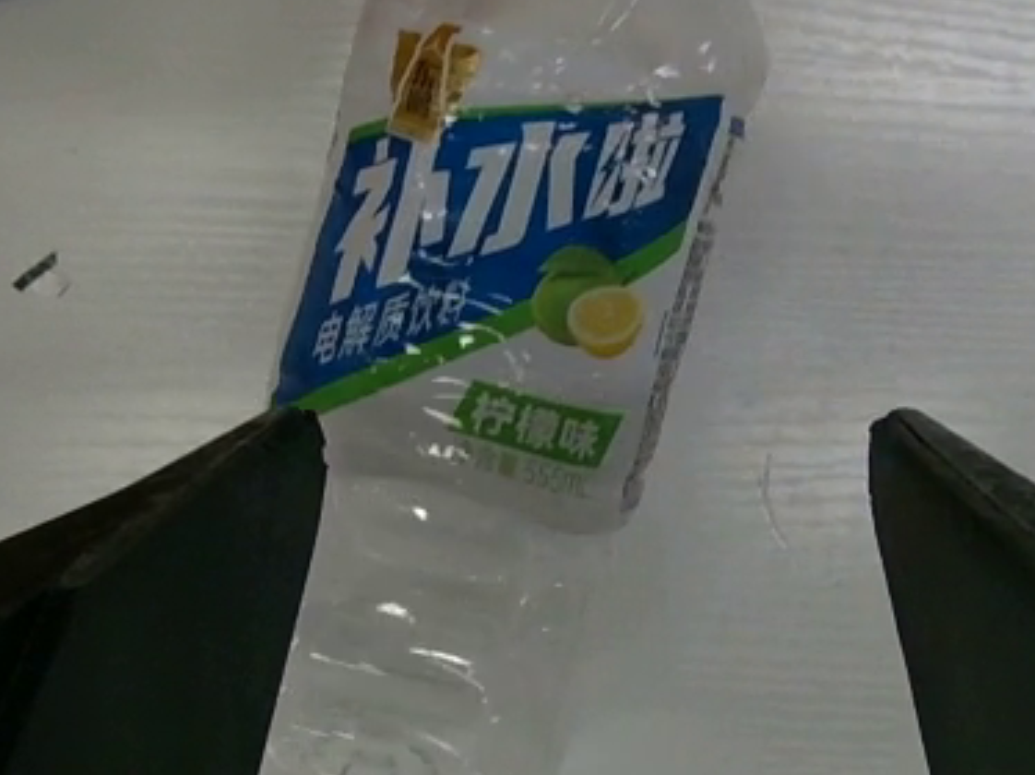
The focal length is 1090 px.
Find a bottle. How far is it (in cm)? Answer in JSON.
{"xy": [560, 56], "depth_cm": 15.6}
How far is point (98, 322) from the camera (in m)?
0.218
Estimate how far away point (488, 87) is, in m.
0.155
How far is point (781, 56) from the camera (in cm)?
22.2
